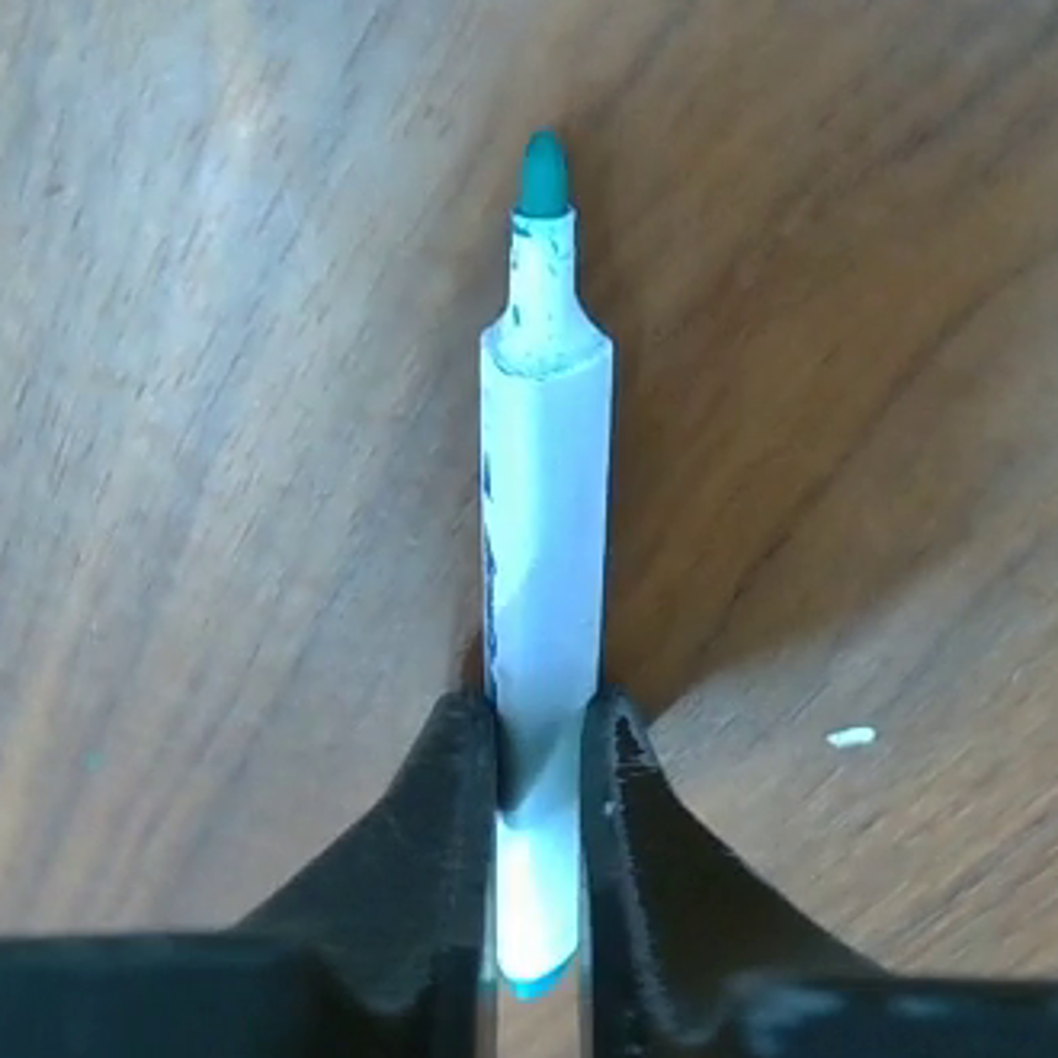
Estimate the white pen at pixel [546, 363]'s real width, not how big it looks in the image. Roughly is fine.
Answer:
12mm.
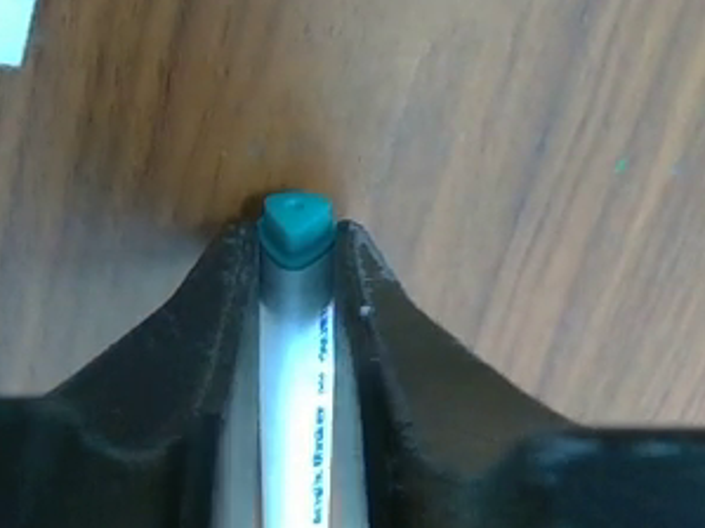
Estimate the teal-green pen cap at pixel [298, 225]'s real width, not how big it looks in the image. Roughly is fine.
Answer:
11mm.
